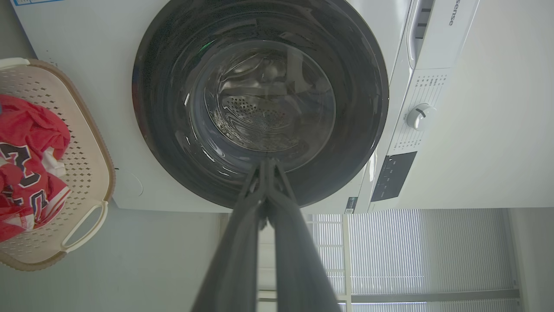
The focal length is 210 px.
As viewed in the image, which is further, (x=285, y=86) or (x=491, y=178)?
(x=491, y=178)

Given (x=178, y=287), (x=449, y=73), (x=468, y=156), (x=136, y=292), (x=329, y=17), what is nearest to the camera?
(x=329, y=17)

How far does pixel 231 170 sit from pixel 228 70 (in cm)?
23.4

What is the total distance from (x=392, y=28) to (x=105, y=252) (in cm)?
91.2

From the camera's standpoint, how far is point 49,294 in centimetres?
44.4

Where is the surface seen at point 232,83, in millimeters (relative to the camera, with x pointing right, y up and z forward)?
(-92, 148, 464)

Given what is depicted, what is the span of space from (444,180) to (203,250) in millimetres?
1352

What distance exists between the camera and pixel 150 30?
34.0 cm

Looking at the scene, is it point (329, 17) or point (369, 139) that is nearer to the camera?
point (329, 17)

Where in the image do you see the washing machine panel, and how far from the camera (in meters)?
(451,13), 0.345 meters

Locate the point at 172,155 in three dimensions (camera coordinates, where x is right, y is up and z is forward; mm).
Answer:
(-223, -10, 461)

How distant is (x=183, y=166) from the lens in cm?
47.7

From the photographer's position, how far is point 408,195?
61.4 cm

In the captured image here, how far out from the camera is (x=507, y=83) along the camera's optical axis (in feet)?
1.426

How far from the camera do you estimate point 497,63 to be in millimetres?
411

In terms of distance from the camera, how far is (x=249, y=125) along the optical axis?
1.681 feet

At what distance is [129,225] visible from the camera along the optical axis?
28.40 inches

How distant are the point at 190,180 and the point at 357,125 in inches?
15.42
